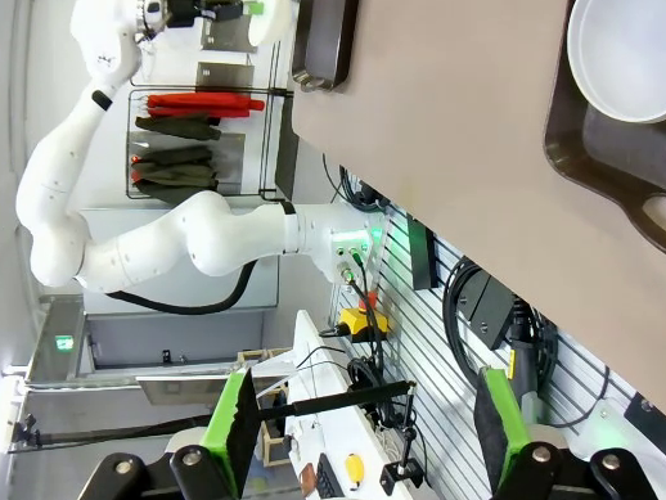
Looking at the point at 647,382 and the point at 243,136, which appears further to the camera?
the point at 243,136

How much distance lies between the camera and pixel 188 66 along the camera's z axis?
3610 mm

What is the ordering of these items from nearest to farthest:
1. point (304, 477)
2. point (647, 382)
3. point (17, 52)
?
point (647, 382)
point (304, 477)
point (17, 52)

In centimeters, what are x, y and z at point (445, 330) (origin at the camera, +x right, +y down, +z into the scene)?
(18.5, 13.4, 74.8)

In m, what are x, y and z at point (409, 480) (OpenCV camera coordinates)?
(0.149, 0.462, 0.849)

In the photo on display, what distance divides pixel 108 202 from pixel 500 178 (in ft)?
14.08

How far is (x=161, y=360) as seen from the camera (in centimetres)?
465.4

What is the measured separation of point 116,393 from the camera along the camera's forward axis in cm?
354.5

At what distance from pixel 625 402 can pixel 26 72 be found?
458.1 centimetres

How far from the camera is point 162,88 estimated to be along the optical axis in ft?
11.96

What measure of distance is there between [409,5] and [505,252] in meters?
0.37

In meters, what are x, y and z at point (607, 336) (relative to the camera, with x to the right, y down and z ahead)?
(0.210, 0.066, 0.310)

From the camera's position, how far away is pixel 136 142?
149.13 inches

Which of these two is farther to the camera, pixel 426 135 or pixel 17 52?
pixel 17 52

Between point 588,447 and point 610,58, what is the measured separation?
17.54 inches

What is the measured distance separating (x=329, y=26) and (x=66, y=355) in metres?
4.18

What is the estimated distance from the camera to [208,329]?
15.237ft

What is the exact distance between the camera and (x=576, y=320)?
0.34 m

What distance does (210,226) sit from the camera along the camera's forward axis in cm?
90.7

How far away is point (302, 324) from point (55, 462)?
115.28 inches

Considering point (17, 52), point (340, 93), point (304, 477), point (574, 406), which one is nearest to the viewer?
point (574, 406)

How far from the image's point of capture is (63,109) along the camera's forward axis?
3.58m
